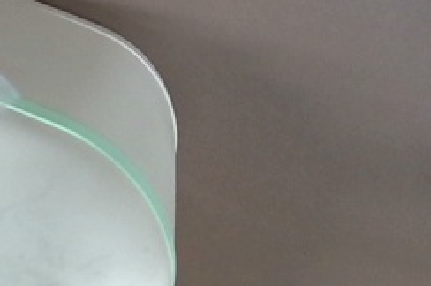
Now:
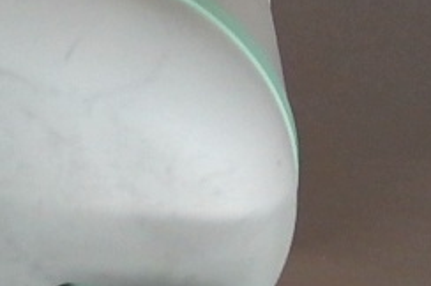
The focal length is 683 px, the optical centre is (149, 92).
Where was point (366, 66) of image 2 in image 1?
[275, 179]
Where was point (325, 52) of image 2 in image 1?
[241, 167]
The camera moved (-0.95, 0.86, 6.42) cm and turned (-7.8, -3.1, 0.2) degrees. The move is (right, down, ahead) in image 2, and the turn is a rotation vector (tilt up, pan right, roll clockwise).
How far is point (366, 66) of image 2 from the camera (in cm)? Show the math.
In image 1: (275, 179)
Lens distortion: small
With the camera's turn undone = (275, 179) rotated by (7.8, 3.1, -0.2) degrees = (313, 85)
Shift in x = 313 - 366 = -53 px
Pixels from centre = 313 - 149 = 164 px
Depth = (focal length · move right - pixels from centre · move ahead) / shift = (683 · (-0.95) - 164 · 6.42) / (-53) = (-648.85 - 1052.88) / (-53) = -1701.73 / (-53) = 32.1 cm
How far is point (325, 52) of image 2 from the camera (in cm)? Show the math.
In image 1: (241, 167)
Lens distortion: small
With the camera's turn undone = (241, 167) rotated by (7.8, 3.1, -0.2) degrees = (278, 74)
Shift in x = 278 - 325 = -47 px
Pixels from centre = 278 - 149 = 129 px
Depth = (focal length · move right - pixels from centre · move ahead) / shift = (683 · (-0.95) - 129 · 6.42) / (-47) = (-648.85 - 828.18) / (-47) = -1477.03 / (-47) = 31.4 cm
